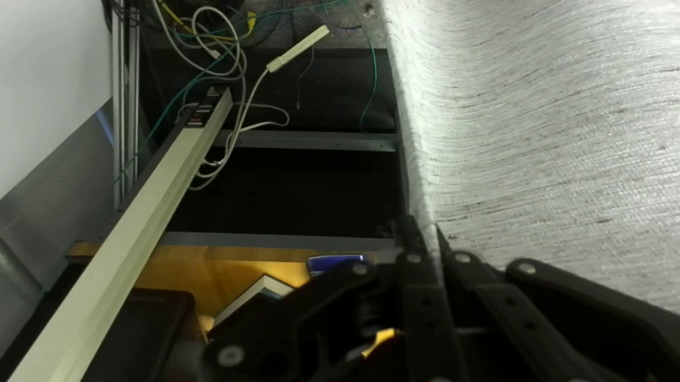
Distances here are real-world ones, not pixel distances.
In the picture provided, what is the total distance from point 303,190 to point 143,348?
682 mm

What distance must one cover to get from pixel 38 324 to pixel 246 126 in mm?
863

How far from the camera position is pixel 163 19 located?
4.336 feet

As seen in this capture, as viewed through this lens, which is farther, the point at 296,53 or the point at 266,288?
the point at 296,53

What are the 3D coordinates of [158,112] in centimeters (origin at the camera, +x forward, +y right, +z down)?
(151.2, -71.2, -30.7)

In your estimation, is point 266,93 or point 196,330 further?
point 266,93

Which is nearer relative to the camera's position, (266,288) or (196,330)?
(266,288)

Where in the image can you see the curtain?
(558, 133)

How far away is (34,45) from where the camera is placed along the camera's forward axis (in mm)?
955

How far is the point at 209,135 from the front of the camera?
4.256 ft

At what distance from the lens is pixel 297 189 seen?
1.395m

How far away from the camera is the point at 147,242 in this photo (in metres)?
0.943

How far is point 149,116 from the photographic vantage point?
57.52 inches

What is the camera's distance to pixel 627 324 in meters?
0.097

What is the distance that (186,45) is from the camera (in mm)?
1372

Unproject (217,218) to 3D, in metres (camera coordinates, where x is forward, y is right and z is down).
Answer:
(1.324, -0.424, 0.090)

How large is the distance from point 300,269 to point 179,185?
43.6 centimetres

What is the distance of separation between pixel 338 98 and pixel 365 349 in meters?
1.425
